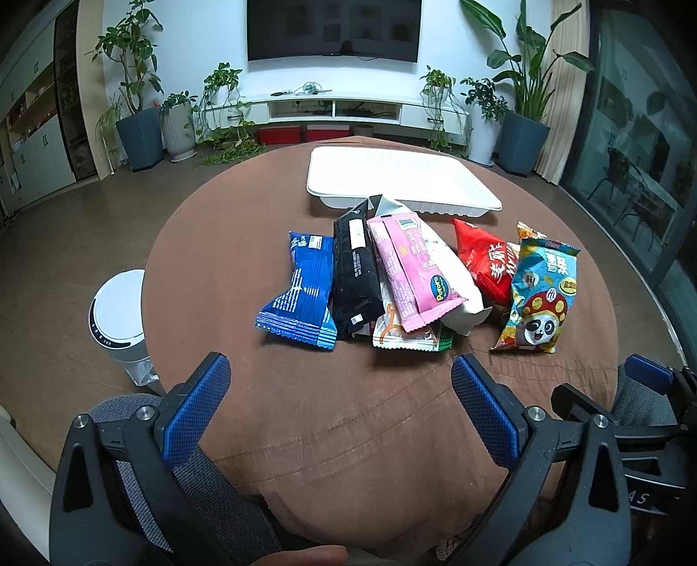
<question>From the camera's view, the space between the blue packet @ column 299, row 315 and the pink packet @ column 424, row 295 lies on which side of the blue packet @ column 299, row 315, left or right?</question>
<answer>right</answer>
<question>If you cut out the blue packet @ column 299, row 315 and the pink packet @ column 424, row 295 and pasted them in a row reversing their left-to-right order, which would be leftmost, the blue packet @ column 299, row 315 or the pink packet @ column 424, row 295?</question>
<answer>the pink packet</answer>
